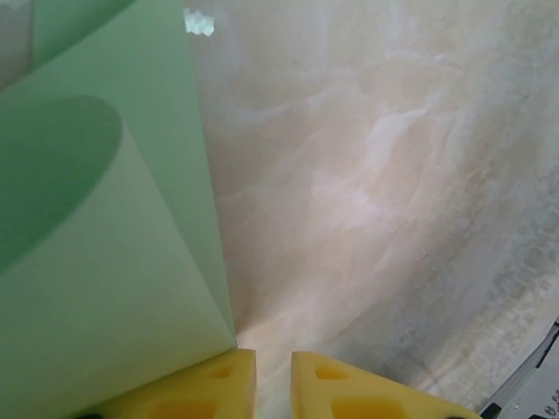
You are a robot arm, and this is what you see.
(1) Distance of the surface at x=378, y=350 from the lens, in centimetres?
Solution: 16.2 centimetres, roughly.
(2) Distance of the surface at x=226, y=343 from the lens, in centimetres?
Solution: 8.7 centimetres, roughly.
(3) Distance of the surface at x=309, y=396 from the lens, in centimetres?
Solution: 7.0 centimetres, roughly.
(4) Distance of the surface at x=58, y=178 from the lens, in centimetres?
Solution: 4.9 centimetres, roughly.
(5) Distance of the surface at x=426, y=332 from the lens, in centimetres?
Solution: 19.3 centimetres, roughly.
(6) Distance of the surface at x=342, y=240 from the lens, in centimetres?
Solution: 11.0 centimetres, roughly.
